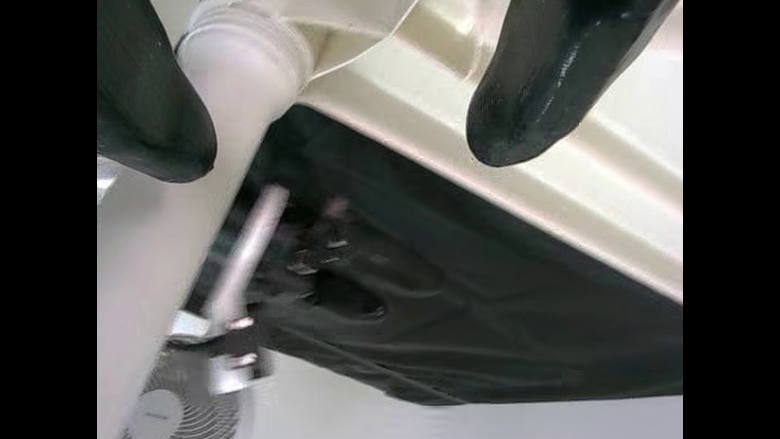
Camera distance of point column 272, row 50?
roughly 17.3 cm

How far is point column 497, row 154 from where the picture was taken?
roughly 8.9 cm

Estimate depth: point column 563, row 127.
roughly 7.6 cm

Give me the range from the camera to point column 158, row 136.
roughly 7.9 cm

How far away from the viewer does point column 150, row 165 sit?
roughly 8.2 cm

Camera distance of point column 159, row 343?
roughly 14.0 cm

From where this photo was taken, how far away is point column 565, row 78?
roughly 6.3 cm

